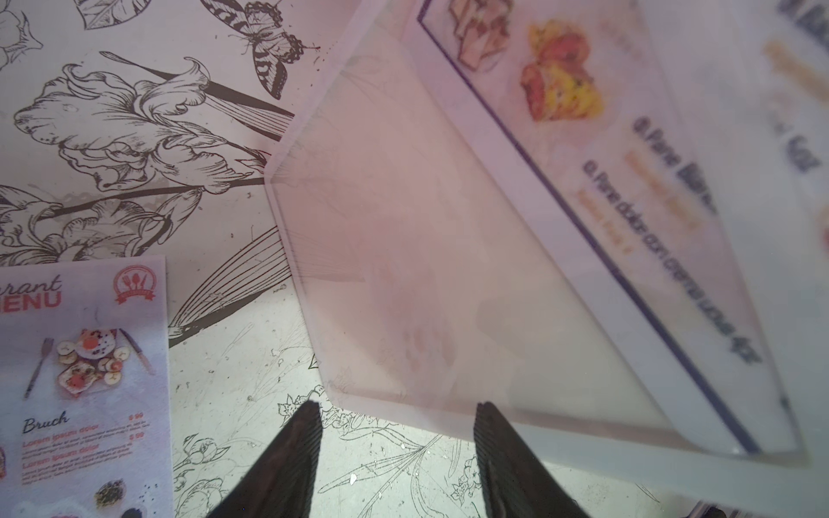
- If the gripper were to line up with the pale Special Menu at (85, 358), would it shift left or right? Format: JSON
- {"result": "left"}
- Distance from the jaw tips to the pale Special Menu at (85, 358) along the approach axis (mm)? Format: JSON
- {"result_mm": 58}
